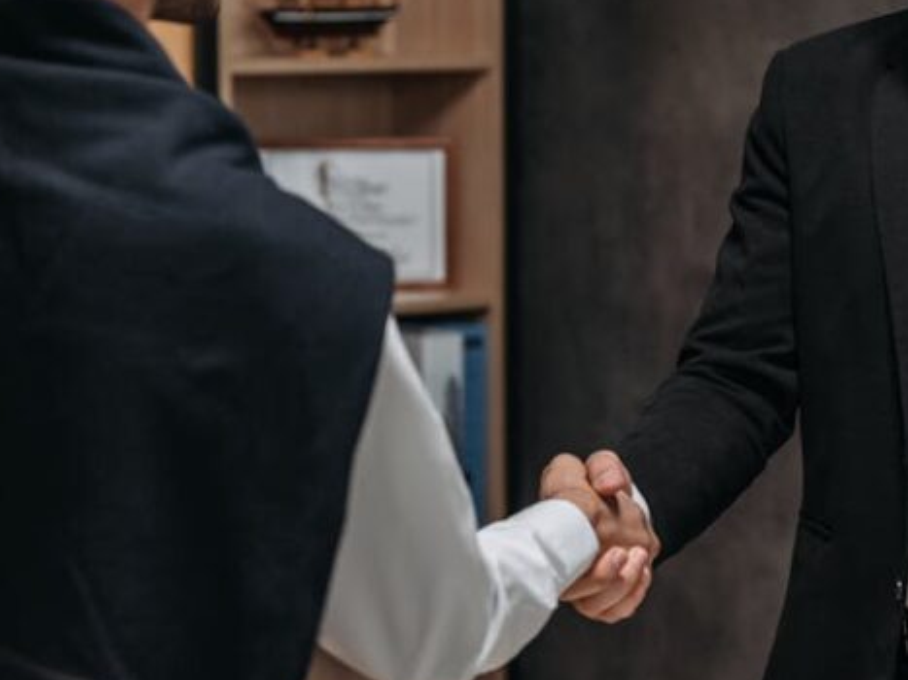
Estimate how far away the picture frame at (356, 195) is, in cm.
401.2
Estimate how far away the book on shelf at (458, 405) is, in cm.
404.7
